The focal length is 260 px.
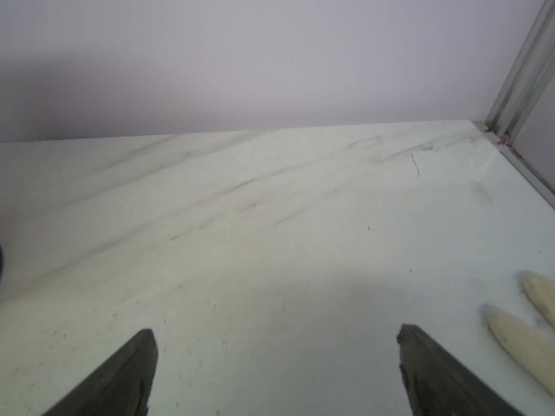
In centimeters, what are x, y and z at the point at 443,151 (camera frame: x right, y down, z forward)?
(20.5, -6.6, 31.6)

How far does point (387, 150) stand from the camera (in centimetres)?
32.2

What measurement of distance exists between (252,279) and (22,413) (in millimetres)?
165

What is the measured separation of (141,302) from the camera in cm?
21.1

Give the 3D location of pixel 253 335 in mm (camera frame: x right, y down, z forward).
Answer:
(-17, 86, 189)

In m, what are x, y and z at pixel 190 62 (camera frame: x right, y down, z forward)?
(-0.123, -0.193, 0.353)

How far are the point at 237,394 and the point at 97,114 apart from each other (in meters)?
0.43

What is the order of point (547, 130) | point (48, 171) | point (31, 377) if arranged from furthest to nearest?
1. point (48, 171)
2. point (547, 130)
3. point (31, 377)

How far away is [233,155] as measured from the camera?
0.34 metres

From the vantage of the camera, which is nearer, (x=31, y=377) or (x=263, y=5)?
(x=31, y=377)

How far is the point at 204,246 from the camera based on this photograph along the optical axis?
244 mm

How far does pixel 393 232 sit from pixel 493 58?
29.0 centimetres

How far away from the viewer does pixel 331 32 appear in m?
0.32

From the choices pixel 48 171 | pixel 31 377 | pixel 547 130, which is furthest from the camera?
pixel 48 171

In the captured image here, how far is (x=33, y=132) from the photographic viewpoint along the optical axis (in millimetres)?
428

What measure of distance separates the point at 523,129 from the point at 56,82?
2.126 feet

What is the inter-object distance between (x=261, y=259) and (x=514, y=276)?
0.20 meters

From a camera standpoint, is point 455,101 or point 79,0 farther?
point 455,101

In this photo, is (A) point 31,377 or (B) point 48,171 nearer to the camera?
(A) point 31,377

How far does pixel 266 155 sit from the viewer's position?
13.08 inches

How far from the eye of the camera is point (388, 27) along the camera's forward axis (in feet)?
1.04

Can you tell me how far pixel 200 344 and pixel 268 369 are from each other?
0.05 m

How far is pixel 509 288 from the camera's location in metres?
0.20
